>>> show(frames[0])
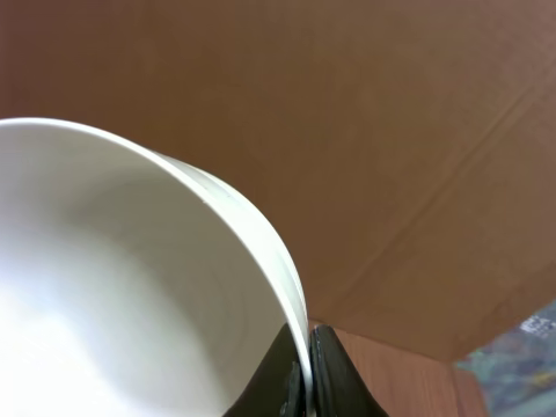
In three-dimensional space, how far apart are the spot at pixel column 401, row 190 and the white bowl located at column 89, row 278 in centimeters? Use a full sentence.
The distance of the spot at pixel column 401, row 190 from the white bowl located at column 89, row 278 is about 27.3 cm.
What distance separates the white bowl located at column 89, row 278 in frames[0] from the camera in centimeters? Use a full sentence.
The white bowl located at column 89, row 278 in frames[0] has a depth from the camera of 13.3 cm.
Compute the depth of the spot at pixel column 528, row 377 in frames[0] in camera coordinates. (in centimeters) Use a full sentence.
The distance between the camera and the spot at pixel column 528, row 377 in frames[0] comes out to 49.0 cm.
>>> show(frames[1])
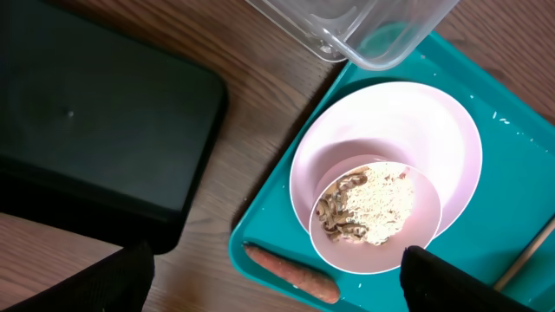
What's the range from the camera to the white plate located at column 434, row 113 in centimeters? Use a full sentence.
The white plate located at column 434, row 113 sits 25.8 cm from the camera.
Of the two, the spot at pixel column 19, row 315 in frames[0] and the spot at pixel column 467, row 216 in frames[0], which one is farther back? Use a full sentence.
Of the two, the spot at pixel column 19, row 315 in frames[0] and the spot at pixel column 467, row 216 in frames[0], the farther is the spot at pixel column 467, row 216 in frames[0].
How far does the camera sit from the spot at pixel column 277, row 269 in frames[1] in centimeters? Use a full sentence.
From where the picture was taken, the spot at pixel column 277, row 269 in frames[1] is about 31.4 cm away.
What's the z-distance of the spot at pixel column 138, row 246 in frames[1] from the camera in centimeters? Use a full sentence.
The depth of the spot at pixel column 138, row 246 in frames[1] is 8.7 cm.
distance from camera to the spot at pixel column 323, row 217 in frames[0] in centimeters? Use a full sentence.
From where the picture was taken, the spot at pixel column 323, row 217 in frames[0] is about 36.4 cm away.
